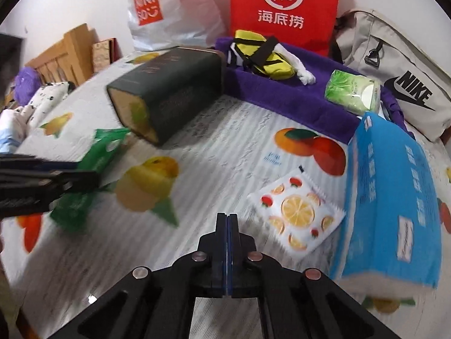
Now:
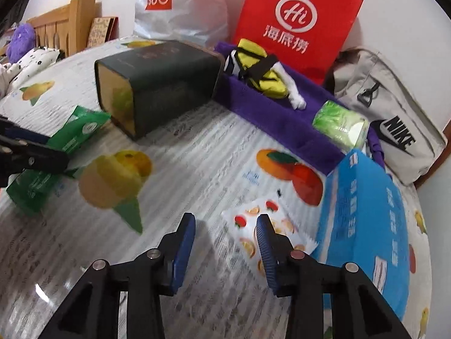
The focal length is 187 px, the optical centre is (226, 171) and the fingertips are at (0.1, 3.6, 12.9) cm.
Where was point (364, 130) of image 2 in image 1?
[375, 92]
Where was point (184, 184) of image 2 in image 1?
[210, 176]
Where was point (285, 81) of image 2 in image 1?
[289, 60]
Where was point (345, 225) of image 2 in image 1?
[366, 190]
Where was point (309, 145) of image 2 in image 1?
[324, 117]
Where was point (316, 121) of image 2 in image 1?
[327, 93]
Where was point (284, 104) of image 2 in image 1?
[292, 83]
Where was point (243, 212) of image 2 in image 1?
[268, 192]
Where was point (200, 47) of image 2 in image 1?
[200, 48]
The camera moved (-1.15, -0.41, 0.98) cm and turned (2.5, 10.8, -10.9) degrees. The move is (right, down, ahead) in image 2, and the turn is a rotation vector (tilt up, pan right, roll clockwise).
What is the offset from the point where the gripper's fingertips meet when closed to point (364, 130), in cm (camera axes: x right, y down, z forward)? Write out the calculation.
Match in image 1: (375, 92)
Lens distortion: too large to triangulate
Depth ≈ 19.9 cm
Right of the camera ≈ 18.7 cm
Down from the camera ≈ -5.5 cm
Offset = (right, down, depth) - fingertips = (18.7, -5.5, 19.9) - (0.1, 3.6, 12.9) = (18.6, -9.1, 7.0) cm
Would the fingertips close on that exact spot? no
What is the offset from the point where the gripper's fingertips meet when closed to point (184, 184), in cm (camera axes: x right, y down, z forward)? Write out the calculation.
Match in image 1: (210, 176)
Lens distortion: small
Corrected for the turn = (210, 176) rotated by (-2.5, -10.8, 10.9) degrees = (172, 178)
Disparity in x = 172 - 184 = -12 px
Pixels from centre = 172 - 226 = -54 px
Depth = (focal length × move right - pixels from centre × move ahead) / disparity = (187 × (-1.15) - (-54) × 0.98) / (-12) = (-215.05 - (-52.92)) / (-12) = -162.13 / (-12) = 13.5 cm
Right of the camera = (x - centre x) × depth / focal length = (184 - 226) × 13.5 / 187 = -3.0 cm
Down from the camera = (y - centre y) × depth / focal length = (184 - 171) × 13.5 / 187 = 0.9 cm
Offset = (right, down, depth) - fingertips = (-3.0, 0.9, 13.5) - (0.1, 3.6, 12.9) = (-3.1, -2.7, 0.6) cm
Would the fingertips close on that exact spot? no
